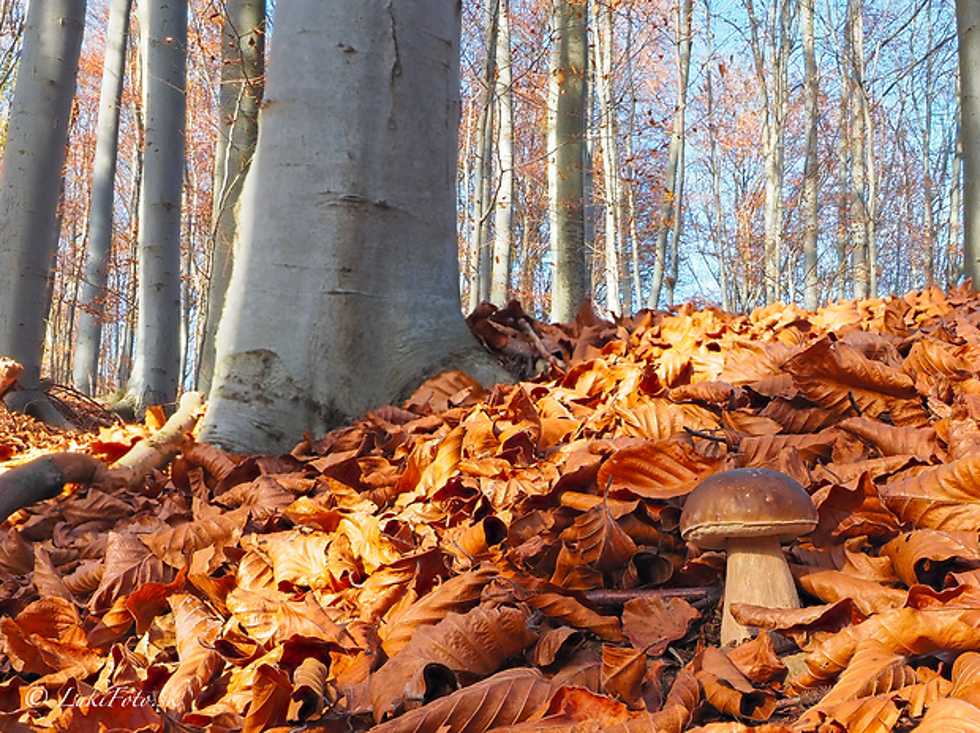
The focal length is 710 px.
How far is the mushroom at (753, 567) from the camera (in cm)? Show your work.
Endpoints: (736, 468), (736, 644)
Actual span ≈ 31.1 cm
Span in the image = 644 - 468 = 176 px
Distance from the camera = focal length × actual span / span in the image = 710 × 31.1 / 176 = 125.5 cm
